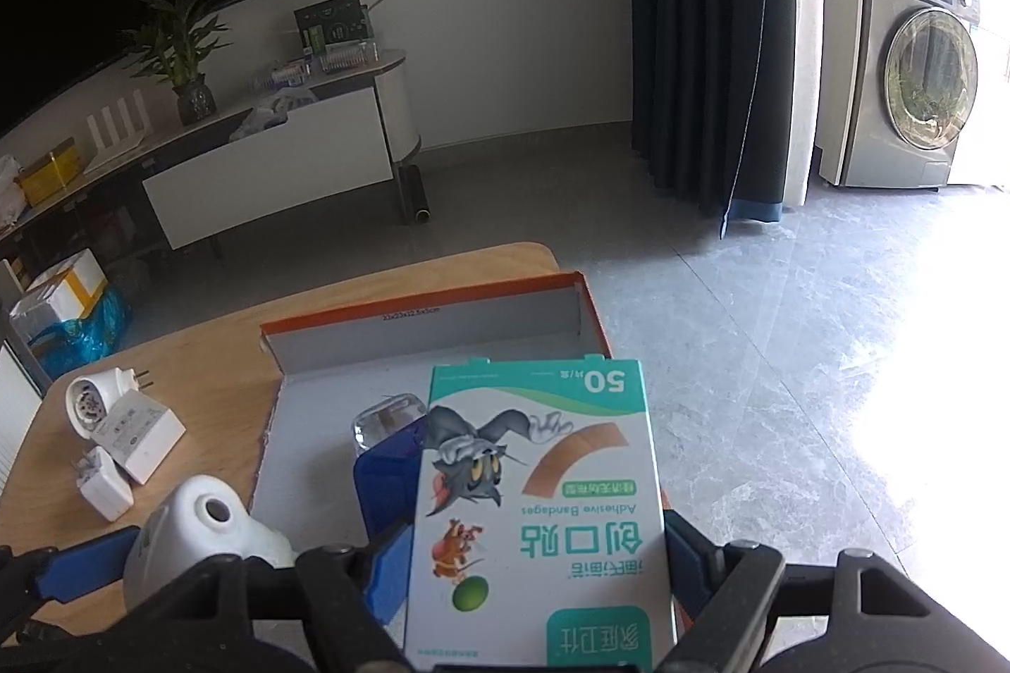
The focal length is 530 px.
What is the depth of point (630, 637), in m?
0.109
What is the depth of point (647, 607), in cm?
11.3
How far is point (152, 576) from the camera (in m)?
0.131
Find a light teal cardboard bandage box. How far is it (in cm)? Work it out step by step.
Pixel: (533, 516)
Opposite edges: (415, 510), (663, 513)
Size in pixels = √((663 - 415)² + (513 - 510)²) = 248 px
Physical size ≈ 6.3 cm
Distance = focal length × physical size / size in pixels = 530 × 6.3 / 248 = 13.5 cm
